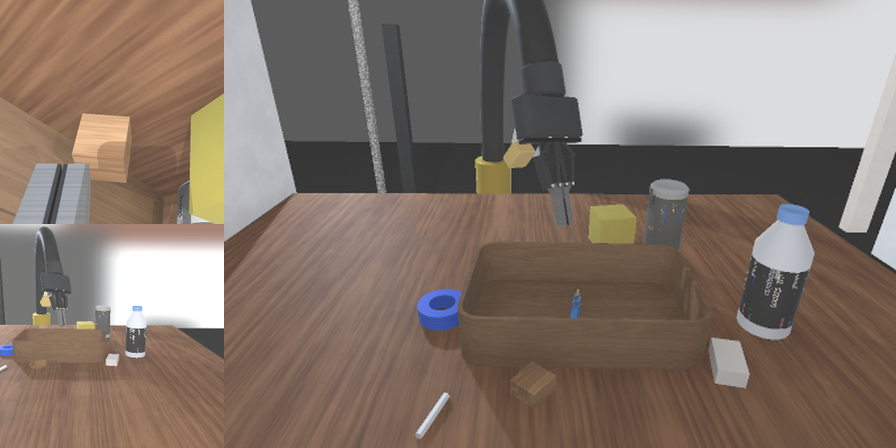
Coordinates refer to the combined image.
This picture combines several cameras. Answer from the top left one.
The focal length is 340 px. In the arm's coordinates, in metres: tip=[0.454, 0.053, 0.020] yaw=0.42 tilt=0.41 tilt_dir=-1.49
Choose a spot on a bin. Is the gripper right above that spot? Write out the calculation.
Bin: pixel (1, 158)
Where the gripper would land: (90, 76)
Gap right in the image ≈ -0.048 m
Gap up in the image ≈ -0.038 m
Image right, in the arm's axes = (cos(yaw), sin(yaw)) = (cos(0.42), sin(0.42)) = (0.913, 0.408)
Image up, in the arm's axes = (-sin(yaw), cos(yaw)) = (-0.408, 0.913)
Move = gap right × image right + gap up × image up = -0.048 × (0.913, 0.408) + (-0.038) × (-0.408, 0.913) = (-0.028, -0.054) m
Goal = tip + move = (0.454, 0.053) + (-0.028, -0.054) = (0.426, -0.001) m
Length of the move = √((-0.028)² + (-0.054)²) = 0.061 m
Lined up (within 0.02 m)? 0.061 ≥ 0.02, so no
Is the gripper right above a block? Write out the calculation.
Block: pixel (104, 146)
Where the gripper would land: (90, 76)
Gap right in the image ≈ 0.010 m
Gap up in the image ≈ -0.034 m
Image right, in the arm's axes = (cos(yaw), sin(yaw)) = (cos(0.42), sin(0.42)) = (0.913, 0.408)
Image up, in the arm's axes = (-sin(yaw), cos(yaw)) = (-0.408, 0.913)
Move = gap right × image right + gap up × image up = 0.010 × (0.913, 0.408) + (-0.034) × (-0.408, 0.913) = (0.023, -0.027) m
Goal = tip + move = (0.454, 0.053) + (0.023, -0.027) = (0.477, 0.026) m
Length of the move = √(0.023² + (-0.027)²) = 0.035 m
Lined up (within 0.02 m)? 0.035 ≥ 0.02, so no
